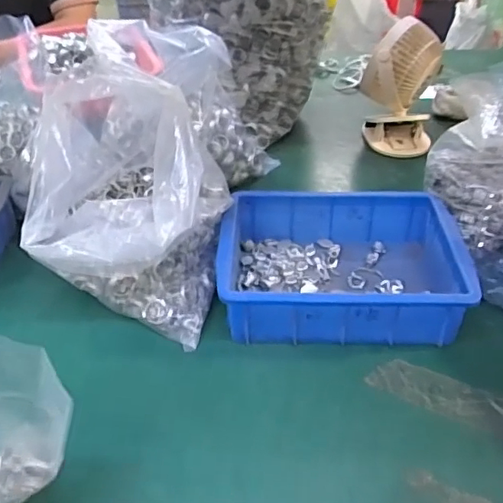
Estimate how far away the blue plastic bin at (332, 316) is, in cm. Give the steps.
Edges: (215, 267), (476, 272)
Physical span ≈ 28.0 cm
Apparent span = √((476 - 215)² + (272 - 267)²) = 261 px
Focal length ≈ 540 px
Depth = focal length × physical span / apparent span = 540 × 28.0 / 261 = 57.9 cm
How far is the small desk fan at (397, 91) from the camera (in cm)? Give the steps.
Edges: (410, 16), (391, 157)
Physical span ≈ 21.4 cm
Apparent span = √((410 - 391)² + (157 - 16)²) = 142 px
Depth = focal length × physical span / apparent span = 540 × 21.4 / 142 = 81.4 cm
